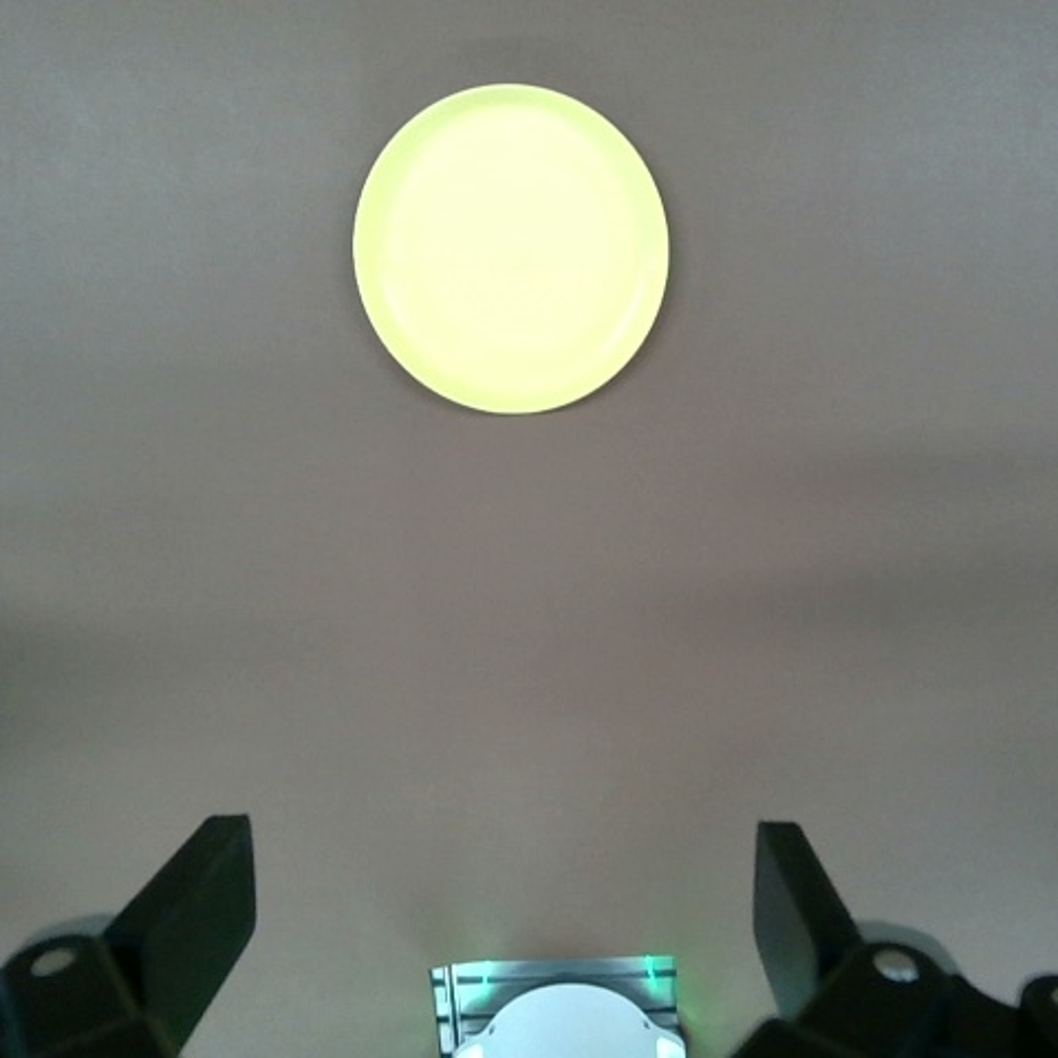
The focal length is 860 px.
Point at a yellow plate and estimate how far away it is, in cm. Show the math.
Position in the image: (512, 250)
Opposite edges: (396, 135), (626, 365)
Size in pixels = sqrt((626 - 396)^2 + (365 - 135)^2) = 325 px
Physical size: about 18.7 cm
Distance from the camera = focal length * physical size / size in pixels = 860 * 18.7 / 325 = 49.5 cm
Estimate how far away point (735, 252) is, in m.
0.517
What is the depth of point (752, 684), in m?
0.603
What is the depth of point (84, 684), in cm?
59.7
